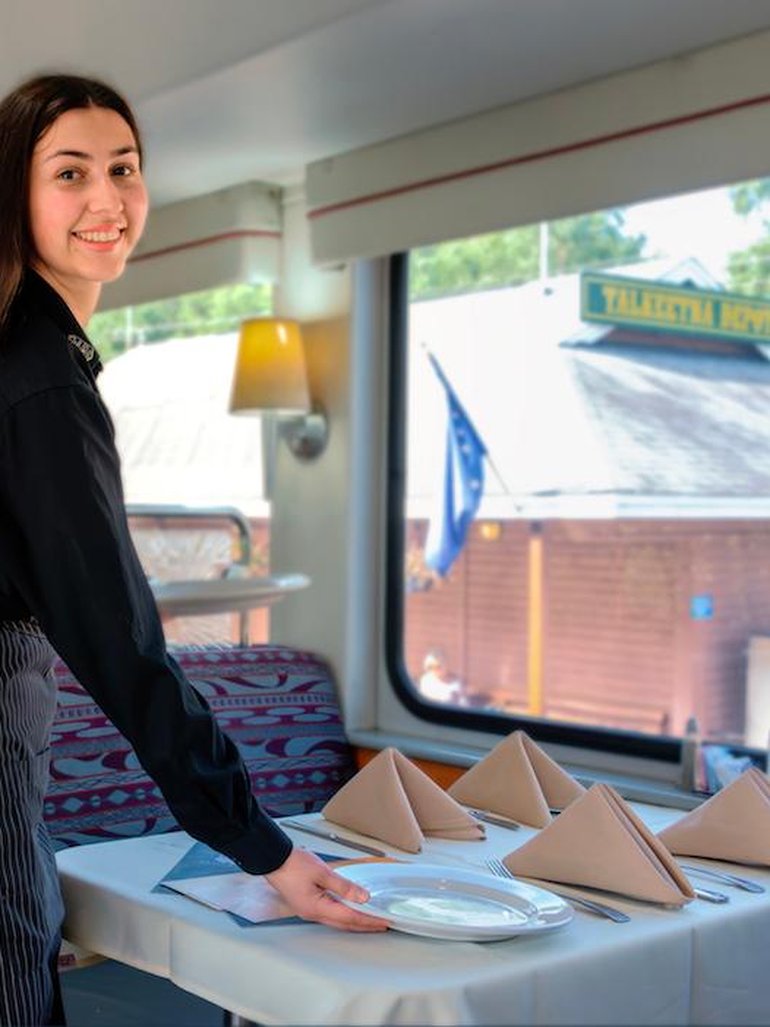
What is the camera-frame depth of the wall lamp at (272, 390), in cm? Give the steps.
Opposite edges: (262, 317), (304, 462)
True size parallel to the image plane ≈ 38.7 cm
Size in pixels = √((304 - 262)² + (462 - 317)²) = 151 px
Focal length ≈ 1390 px
Distance from the camera = focal length · true size / size in pixels = 1390 · 38.7 / 151 = 356.2 cm
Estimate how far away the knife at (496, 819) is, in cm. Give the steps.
Opposite edges: (468, 813), (519, 826)
True size parallel to the image plane ≈ 8.7 cm
Size in pixels = √((519 - 468)² + (826 - 813)²) = 53 px
Distance from the camera = focal length · true size / size in pixels = 1390 · 8.7 / 53 = 228.2 cm
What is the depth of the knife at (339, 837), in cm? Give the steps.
Opposite edges: (282, 820), (386, 856)
True size parallel to the image plane ≈ 16.7 cm
Size in pixels = √((386 - 282)² + (856 - 820)²) = 110 px
Distance from the camera = focal length · true size / size in pixels = 1390 · 16.7 / 110 = 211.0 cm
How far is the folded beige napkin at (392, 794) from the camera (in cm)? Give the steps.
Opposite edges: (380, 752), (479, 840)
True size parallel to the image plane ≈ 20.4 cm
Size in pixels = √((479 - 380)² + (840 - 752)²) = 132 px
Distance from the camera = focal length · true size / size in pixels = 1390 · 20.4 / 132 = 214.8 cm
